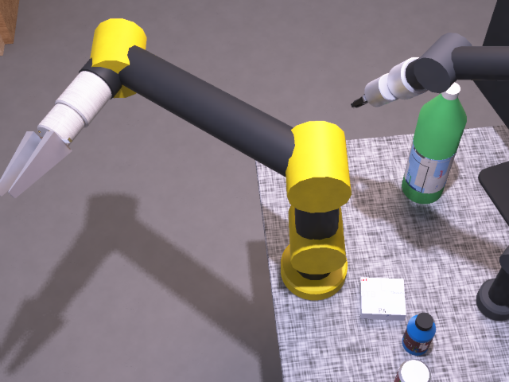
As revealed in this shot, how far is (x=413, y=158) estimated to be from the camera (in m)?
1.41

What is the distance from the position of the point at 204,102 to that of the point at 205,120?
1.21 inches

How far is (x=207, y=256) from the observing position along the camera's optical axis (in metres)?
2.23

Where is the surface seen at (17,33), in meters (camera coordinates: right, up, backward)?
(-0.956, 0.632, -2.834)

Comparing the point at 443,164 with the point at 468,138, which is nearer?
the point at 443,164

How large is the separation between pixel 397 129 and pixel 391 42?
43.8 cm

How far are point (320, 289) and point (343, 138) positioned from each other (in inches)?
13.89

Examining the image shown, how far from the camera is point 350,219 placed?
147.6 cm

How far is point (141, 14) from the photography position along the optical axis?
9.446ft

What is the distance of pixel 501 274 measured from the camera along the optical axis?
1255 mm

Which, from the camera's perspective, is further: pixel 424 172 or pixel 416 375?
pixel 424 172

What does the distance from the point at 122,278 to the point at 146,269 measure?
0.263 ft

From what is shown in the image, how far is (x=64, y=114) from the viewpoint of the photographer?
1.22m

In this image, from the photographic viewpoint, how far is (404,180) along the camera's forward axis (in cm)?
148.9

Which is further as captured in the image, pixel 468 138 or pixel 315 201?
pixel 468 138

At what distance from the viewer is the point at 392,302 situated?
4.389ft

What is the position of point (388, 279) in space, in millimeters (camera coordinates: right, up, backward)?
(260, -172, -1365)

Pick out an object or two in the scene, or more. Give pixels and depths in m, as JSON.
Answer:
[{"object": "bottle", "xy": [434, 146], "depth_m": 1.335}]
